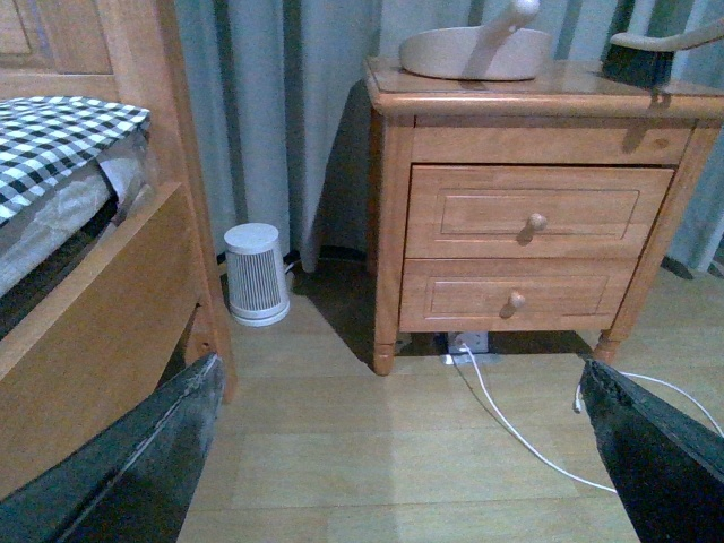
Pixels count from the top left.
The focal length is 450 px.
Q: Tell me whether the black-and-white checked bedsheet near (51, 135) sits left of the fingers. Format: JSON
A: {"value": true}
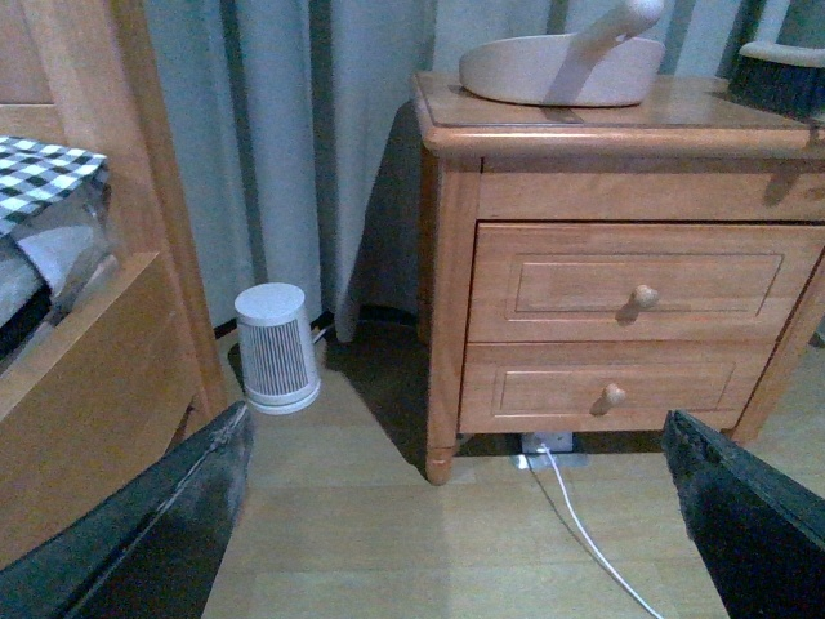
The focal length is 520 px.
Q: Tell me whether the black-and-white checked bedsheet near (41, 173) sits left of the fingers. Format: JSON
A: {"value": true}
